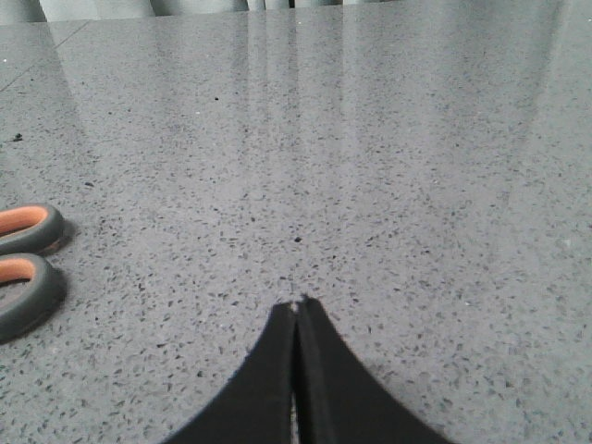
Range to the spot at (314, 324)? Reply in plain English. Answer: 9.8cm from the camera.
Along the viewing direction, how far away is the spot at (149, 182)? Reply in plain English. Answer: I'd estimate 25.6cm.
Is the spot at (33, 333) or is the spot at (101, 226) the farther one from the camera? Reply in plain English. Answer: The spot at (101, 226), it's more distant.
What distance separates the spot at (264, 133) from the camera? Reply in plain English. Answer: The depth is 29.6cm.
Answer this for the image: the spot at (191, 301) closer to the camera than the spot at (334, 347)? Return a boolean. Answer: false
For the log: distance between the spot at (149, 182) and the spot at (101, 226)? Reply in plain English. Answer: About 4.0cm, straight-line.
